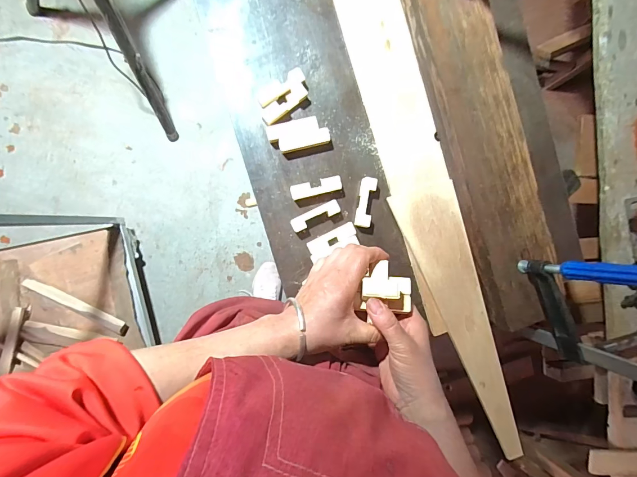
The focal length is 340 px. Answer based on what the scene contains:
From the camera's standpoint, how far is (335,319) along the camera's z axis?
0.37 metres

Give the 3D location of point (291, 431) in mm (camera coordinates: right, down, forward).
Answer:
(-15, 105, 188)

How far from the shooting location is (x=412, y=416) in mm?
369

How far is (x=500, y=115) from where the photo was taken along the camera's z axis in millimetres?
536

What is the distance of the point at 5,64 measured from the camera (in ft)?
3.75

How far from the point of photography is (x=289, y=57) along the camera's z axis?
53.6 centimetres

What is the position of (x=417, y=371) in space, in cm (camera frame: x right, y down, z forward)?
(10.4, 14.1, 36.4)

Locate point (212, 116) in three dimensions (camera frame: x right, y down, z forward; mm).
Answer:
(-380, -439, 1237)

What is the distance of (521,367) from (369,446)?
4.889ft

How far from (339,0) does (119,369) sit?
59.0 centimetres

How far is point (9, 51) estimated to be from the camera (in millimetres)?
1142

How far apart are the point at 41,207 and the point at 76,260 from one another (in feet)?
0.85

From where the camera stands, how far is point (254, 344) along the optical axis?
0.35 m

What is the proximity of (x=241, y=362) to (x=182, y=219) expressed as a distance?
1.10 m

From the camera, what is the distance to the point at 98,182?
120.1 centimetres

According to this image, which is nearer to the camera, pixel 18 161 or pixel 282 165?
pixel 282 165

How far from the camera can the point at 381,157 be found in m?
0.56

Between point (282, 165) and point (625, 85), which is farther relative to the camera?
point (625, 85)

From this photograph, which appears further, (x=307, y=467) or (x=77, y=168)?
(x=77, y=168)

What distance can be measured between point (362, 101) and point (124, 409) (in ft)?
1.67

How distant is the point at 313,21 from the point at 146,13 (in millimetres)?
1036

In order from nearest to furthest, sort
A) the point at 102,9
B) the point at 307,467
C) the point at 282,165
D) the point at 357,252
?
1. the point at 307,467
2. the point at 357,252
3. the point at 282,165
4. the point at 102,9

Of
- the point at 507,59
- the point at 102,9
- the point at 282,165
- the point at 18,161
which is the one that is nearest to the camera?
the point at 282,165
